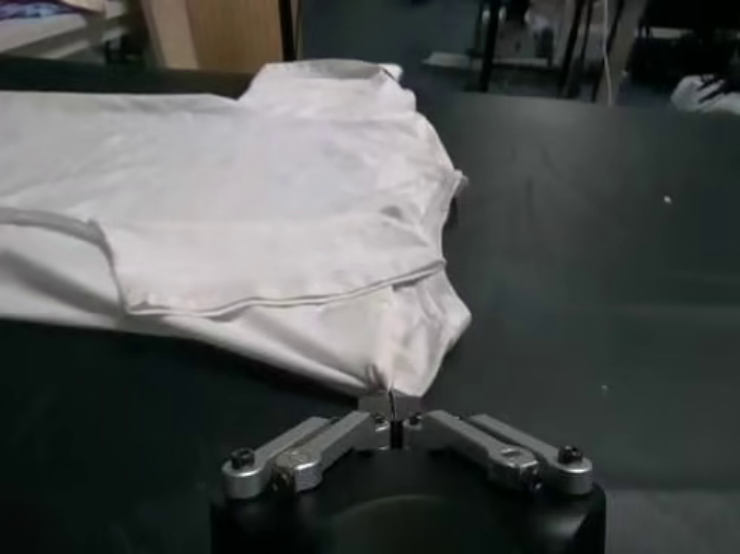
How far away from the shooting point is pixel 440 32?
4.05m

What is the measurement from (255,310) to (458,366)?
0.11 m

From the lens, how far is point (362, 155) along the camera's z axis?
1.362ft

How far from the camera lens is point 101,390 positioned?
9.72 inches

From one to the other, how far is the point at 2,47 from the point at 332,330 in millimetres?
865

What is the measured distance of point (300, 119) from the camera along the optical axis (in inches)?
18.92

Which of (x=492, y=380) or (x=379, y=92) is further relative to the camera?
(x=379, y=92)

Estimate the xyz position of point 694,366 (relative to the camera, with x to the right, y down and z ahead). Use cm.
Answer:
(17.0, 4.7, 26.0)

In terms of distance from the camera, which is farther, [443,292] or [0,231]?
[0,231]

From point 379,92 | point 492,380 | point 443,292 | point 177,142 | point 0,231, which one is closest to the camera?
point 492,380

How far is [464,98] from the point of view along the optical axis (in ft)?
1.83

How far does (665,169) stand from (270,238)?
13.63 inches

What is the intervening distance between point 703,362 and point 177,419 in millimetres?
271

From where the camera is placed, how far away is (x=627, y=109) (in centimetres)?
53.9

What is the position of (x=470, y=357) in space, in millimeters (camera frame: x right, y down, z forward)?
(54, 43, 264)

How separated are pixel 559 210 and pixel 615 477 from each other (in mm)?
220

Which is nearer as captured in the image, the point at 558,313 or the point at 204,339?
the point at 204,339

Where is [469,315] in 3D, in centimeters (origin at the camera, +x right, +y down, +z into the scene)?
(5.5, 2.1, 27.5)

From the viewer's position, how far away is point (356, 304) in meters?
0.27

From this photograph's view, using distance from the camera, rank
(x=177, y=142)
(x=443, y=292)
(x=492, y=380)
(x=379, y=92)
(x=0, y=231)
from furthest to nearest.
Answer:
(x=379, y=92) → (x=177, y=142) → (x=0, y=231) → (x=443, y=292) → (x=492, y=380)

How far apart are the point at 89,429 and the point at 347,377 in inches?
4.88

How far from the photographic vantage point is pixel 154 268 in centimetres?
29.0

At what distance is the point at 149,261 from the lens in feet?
0.97
